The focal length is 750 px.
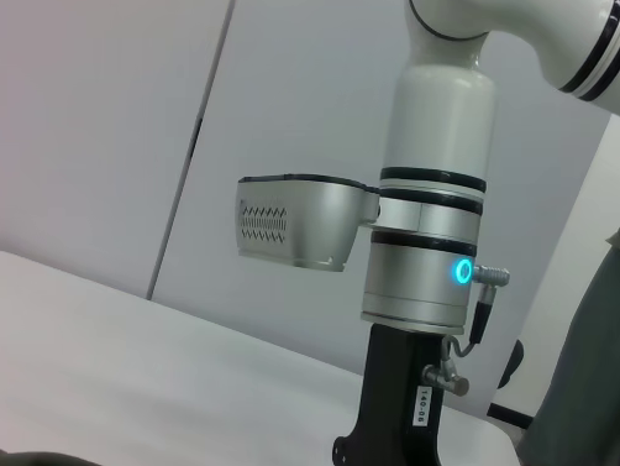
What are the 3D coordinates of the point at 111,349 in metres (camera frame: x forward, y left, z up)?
(0.666, 0.175, -0.103)

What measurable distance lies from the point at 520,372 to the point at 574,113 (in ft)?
6.12

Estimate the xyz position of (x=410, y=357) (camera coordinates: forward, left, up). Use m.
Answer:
(0.386, -0.052, -0.064)

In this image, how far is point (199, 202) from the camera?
801mm

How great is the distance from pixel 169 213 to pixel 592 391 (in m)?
0.57

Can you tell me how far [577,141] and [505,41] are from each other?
12.3cm

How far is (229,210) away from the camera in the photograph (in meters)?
0.80

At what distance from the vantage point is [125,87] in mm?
786

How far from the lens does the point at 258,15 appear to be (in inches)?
29.95

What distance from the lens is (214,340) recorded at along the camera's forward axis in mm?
759

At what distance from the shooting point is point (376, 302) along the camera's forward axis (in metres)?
0.40

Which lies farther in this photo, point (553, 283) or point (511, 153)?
point (553, 283)

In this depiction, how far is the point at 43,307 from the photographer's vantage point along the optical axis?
70.6 centimetres

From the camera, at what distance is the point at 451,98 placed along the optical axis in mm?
400

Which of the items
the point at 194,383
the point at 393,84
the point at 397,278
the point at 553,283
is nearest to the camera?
the point at 397,278

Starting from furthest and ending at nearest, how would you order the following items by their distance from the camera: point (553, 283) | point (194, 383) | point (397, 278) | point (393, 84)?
point (553, 283), point (393, 84), point (194, 383), point (397, 278)

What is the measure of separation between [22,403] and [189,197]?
0.32 m

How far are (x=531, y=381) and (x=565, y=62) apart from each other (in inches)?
88.21

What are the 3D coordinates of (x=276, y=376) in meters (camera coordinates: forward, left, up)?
(0.721, 0.033, -0.138)

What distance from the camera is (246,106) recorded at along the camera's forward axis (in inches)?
30.65

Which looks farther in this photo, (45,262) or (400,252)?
(45,262)

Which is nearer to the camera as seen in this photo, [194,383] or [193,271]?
[194,383]

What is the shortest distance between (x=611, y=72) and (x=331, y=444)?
369mm
